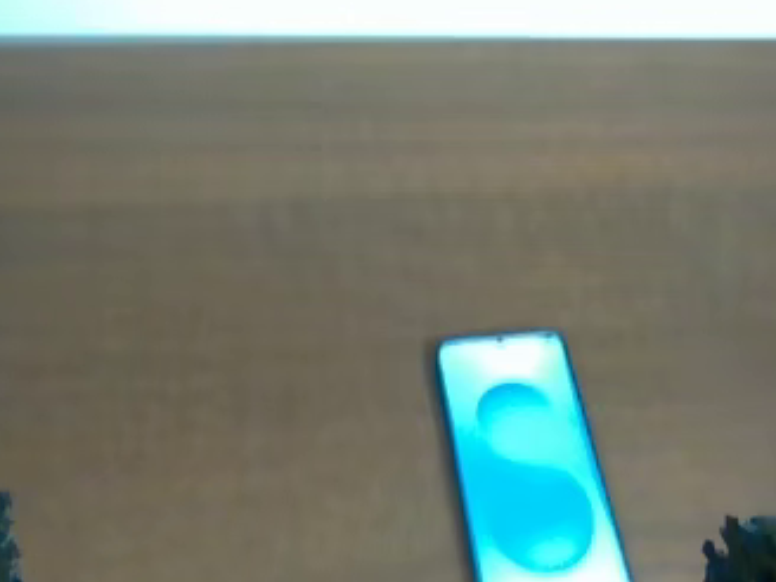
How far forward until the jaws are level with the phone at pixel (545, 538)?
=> 219 millimeters.
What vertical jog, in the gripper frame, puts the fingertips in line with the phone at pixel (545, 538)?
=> Down 214 millimeters.
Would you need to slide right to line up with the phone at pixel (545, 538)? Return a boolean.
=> True
